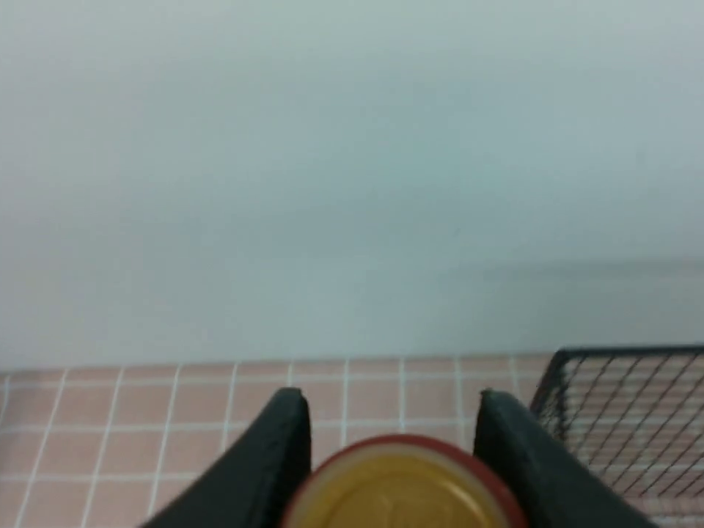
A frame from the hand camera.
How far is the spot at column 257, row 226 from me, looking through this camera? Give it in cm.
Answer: 43.2 centimeters
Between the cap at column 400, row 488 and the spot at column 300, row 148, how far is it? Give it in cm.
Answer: 31.5 centimeters
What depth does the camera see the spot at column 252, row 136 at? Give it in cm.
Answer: 36.9 centimeters
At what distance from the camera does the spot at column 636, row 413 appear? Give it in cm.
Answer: 56.1 centimeters
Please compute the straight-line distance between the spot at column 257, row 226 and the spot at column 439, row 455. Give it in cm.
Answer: 36.1 centimeters
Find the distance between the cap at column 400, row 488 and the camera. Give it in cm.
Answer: 7.9 centimeters
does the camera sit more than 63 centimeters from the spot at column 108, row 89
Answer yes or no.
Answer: No
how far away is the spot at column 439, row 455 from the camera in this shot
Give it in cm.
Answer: 8.2 centimeters
